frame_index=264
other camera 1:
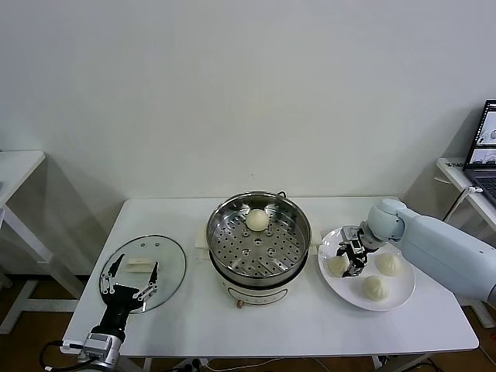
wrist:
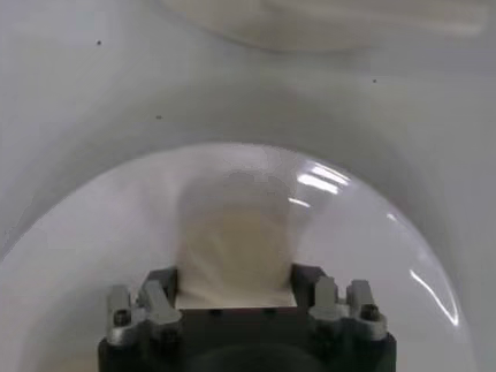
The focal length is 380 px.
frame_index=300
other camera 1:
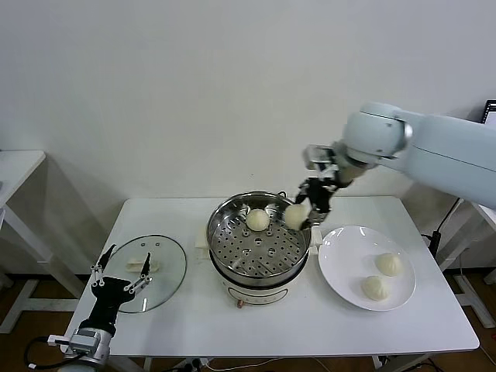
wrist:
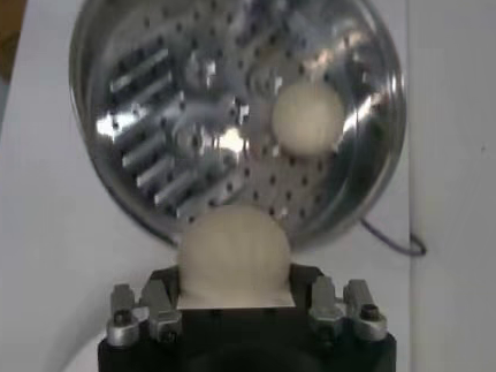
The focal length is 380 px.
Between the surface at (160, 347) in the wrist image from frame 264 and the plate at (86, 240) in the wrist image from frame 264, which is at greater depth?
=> plate at (86, 240) in the wrist image from frame 264
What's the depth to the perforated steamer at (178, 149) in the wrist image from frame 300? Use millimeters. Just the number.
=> 368
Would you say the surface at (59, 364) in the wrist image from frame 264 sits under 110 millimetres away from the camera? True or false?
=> false
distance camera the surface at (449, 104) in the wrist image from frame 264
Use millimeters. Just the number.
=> 287
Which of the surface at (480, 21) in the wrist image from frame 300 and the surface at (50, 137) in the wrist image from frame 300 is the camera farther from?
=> surface at (480, 21) in the wrist image from frame 300
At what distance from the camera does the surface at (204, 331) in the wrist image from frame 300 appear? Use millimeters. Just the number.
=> 154
